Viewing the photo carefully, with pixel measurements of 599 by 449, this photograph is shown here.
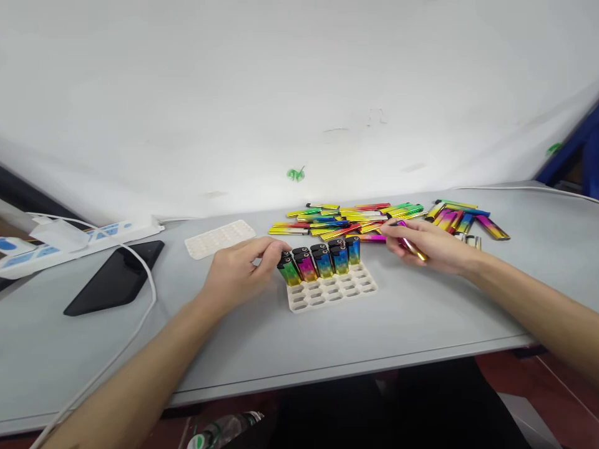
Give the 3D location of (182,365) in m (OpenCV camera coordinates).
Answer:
(-0.110, 0.180, 0.213)

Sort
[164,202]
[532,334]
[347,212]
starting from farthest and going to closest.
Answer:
[164,202], [347,212], [532,334]

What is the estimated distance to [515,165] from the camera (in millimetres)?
414

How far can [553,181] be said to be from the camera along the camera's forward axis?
0.423m

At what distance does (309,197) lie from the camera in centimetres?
47.5

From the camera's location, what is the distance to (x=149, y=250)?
1.404 feet

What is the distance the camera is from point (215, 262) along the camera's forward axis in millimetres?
233

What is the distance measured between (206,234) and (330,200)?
11.25 inches

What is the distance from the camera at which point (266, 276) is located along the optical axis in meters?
0.227

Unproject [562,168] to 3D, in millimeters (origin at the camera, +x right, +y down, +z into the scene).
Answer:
(644, -184, 389)

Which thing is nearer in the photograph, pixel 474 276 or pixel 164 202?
pixel 474 276

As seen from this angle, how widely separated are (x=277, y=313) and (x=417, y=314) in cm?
17.4

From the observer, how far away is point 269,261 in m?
0.228

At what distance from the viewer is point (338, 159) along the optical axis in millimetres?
405

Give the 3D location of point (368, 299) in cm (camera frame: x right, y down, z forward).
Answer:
(9.1, 12.9, 24.7)

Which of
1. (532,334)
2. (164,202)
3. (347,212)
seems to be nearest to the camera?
(532,334)

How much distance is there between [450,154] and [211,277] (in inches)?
21.50

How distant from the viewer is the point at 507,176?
1.436ft

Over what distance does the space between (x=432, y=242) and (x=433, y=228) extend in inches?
1.50

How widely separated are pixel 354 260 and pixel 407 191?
0.321m

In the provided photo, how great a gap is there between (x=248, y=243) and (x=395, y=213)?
0.297 m

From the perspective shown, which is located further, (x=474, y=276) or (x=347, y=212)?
(x=347, y=212)

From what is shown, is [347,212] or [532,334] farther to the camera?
[347,212]
